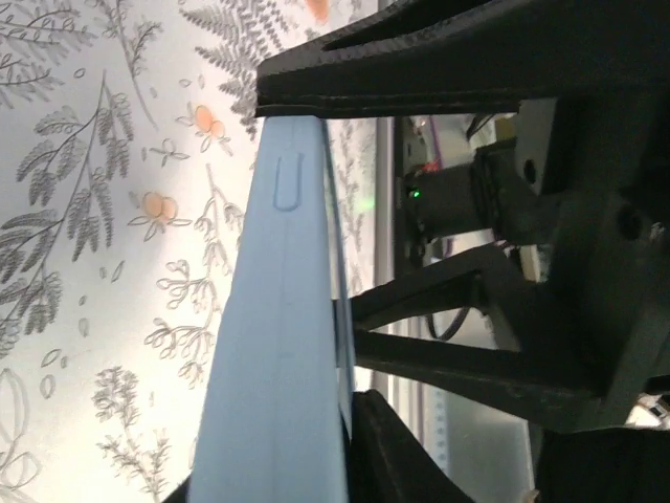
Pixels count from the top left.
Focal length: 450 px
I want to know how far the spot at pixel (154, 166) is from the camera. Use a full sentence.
The picture puts the spot at pixel (154, 166) at a depth of 18.4 cm.
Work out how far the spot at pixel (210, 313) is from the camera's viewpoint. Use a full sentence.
The camera sees the spot at pixel (210, 313) at a depth of 20.1 cm.
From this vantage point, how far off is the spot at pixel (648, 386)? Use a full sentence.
The depth of the spot at pixel (648, 386) is 12.5 cm.
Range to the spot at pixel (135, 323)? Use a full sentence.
From the viewpoint of this photo, the spot at pixel (135, 323) is 16.5 cm away.
